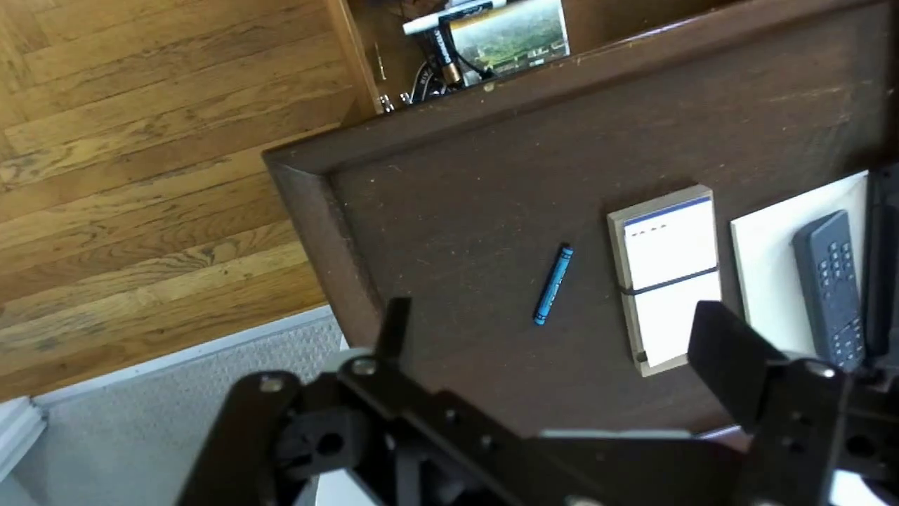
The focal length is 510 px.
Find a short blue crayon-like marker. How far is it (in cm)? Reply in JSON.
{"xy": [554, 284], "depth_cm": 43.7}
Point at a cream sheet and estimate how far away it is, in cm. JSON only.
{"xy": [766, 270], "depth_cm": 45.6}
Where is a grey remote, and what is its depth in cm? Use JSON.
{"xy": [833, 288], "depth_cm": 44.4}
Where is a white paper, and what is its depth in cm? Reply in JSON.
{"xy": [667, 246], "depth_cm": 41.5}
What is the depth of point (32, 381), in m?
1.192
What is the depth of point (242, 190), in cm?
105.7
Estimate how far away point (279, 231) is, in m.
1.102
